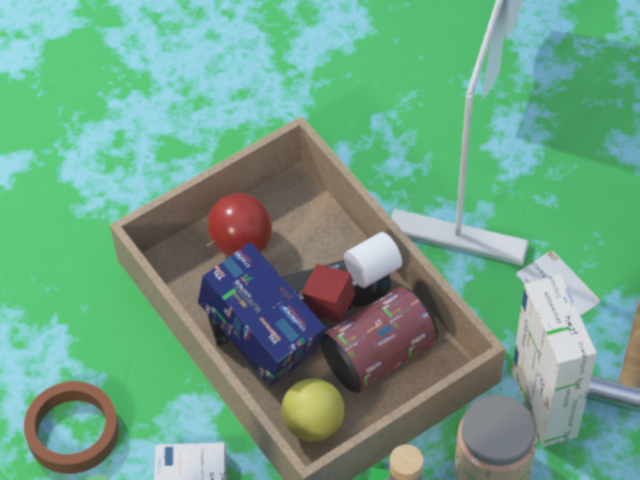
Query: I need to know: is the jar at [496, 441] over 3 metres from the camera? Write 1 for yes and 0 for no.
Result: 0
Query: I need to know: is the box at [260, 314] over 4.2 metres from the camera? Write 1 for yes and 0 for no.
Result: 0
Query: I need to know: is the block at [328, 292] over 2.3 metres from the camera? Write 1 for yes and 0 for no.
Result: 0
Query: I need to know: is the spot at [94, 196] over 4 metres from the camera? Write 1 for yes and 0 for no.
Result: 0
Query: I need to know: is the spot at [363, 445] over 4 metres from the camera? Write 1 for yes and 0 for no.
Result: 0
